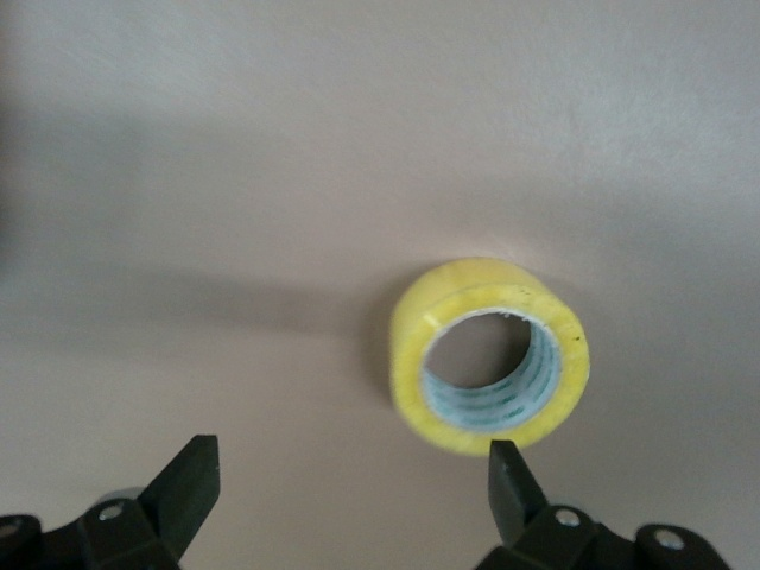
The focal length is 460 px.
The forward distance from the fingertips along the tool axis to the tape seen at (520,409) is 10.9 centimeters.
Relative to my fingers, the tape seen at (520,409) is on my right.
